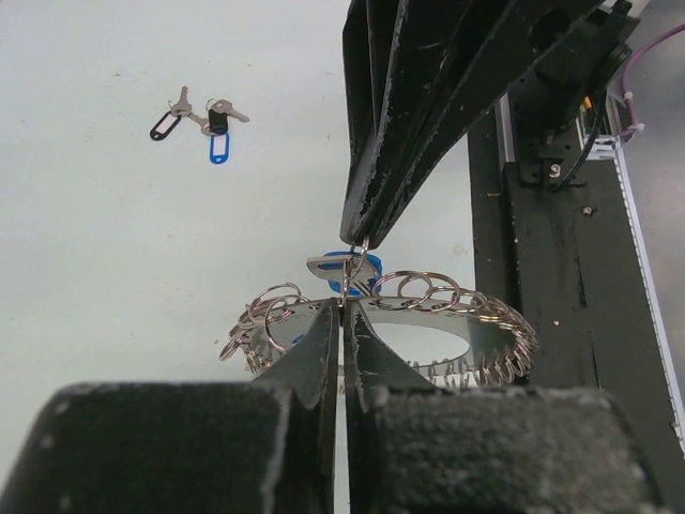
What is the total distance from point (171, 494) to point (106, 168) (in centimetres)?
56.3

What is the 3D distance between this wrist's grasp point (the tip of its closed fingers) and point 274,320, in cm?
3.9

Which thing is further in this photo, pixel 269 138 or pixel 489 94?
pixel 269 138

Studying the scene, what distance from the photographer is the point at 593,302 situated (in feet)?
1.300

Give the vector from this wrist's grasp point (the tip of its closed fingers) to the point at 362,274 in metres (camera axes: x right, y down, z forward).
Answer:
(0.008, -0.012, 0.015)

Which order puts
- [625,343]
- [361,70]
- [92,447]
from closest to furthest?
[92,447] < [361,70] < [625,343]

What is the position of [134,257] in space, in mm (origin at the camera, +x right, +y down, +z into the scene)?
(-229, -3, 449)

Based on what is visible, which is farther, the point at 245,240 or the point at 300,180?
the point at 300,180

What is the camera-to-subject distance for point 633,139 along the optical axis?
0.475m

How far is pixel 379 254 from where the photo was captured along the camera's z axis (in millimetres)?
437

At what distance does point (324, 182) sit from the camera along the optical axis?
475 millimetres

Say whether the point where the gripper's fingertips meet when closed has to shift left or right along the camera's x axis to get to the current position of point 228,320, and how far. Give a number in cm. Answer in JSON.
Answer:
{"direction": "left", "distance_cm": 11.4}

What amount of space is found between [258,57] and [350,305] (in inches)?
21.03

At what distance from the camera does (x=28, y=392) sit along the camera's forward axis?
0.394 metres

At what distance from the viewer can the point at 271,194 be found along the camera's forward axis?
472mm

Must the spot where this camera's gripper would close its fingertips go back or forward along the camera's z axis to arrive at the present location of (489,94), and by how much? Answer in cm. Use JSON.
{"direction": "back", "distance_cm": 4.1}

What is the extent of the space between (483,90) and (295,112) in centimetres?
44.8

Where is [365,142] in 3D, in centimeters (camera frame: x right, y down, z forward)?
(0.7, -4.0, 14.1)

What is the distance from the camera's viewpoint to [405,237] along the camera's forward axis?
1.456 feet

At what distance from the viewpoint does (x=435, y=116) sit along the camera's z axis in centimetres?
11.3

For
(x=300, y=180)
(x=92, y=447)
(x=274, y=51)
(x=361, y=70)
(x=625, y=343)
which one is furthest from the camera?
(x=274, y=51)

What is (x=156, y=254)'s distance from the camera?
44.9cm

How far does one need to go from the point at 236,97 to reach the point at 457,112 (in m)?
0.491

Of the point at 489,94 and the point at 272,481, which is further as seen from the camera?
the point at 489,94

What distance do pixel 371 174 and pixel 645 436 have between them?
1.216 ft

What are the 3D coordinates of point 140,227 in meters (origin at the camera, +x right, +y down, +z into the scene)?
(-0.229, -0.036, 0.464)

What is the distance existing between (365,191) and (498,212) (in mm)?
367
